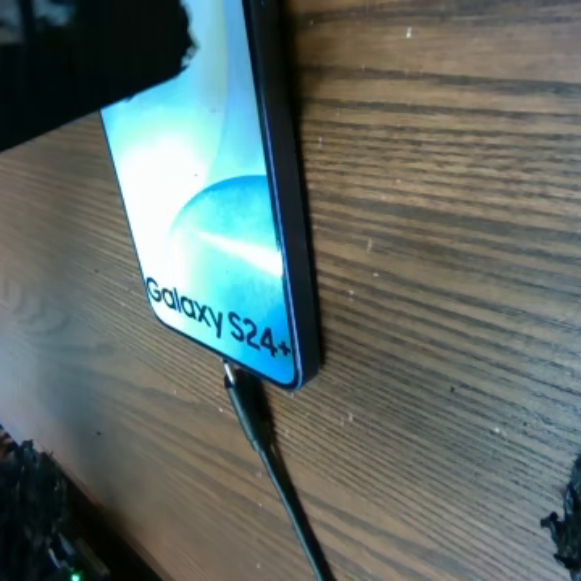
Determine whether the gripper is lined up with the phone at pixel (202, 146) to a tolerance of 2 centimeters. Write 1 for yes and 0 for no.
0
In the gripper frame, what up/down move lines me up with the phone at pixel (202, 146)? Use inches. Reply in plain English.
The up/down move of the end effector in its own frame that lines it up with the phone at pixel (202, 146) is 2 inches up.
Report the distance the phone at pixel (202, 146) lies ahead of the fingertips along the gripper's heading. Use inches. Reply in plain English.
The fingertips would come level with the phone at pixel (202, 146) after a forward move of 2 inches.
